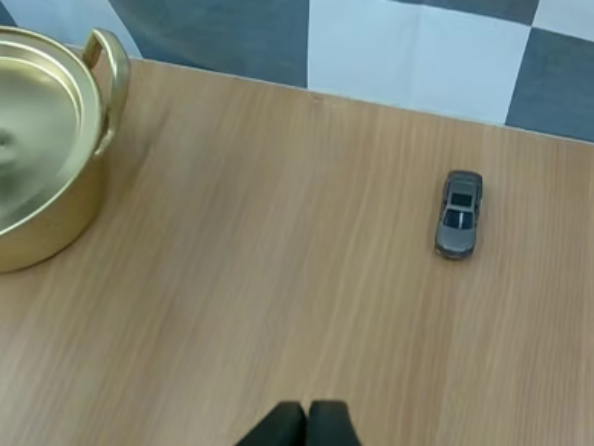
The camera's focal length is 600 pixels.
point column 383, row 391 distance to camera (centimeters): 35.5
point column 270, row 241 distance from lens (centimeters): 41.4
depth of point column 259, row 204 (centimeters): 43.0
camera depth of point column 144, row 285 (centimeters): 40.4
camera depth of point column 46, row 59 (centimeters): 41.3
estimated 3D distance, point column 95, row 316 to point column 270, row 241 (centimeters): 12.1
measured distance point column 383, row 391 to point column 259, row 204 (centimeters): 15.8
lens-to-point column 86, row 104 distance (centimeters): 39.3
